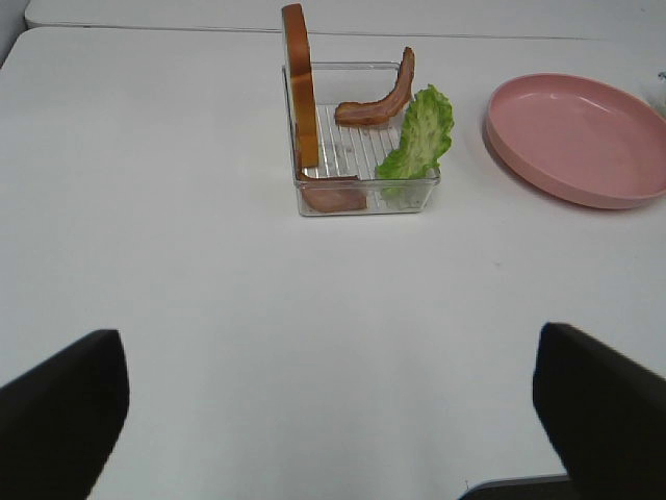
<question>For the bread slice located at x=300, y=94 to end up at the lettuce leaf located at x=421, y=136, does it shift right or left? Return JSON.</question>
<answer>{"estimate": "right"}</answer>
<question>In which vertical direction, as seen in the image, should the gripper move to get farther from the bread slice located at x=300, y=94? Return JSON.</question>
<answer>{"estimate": "down"}</answer>
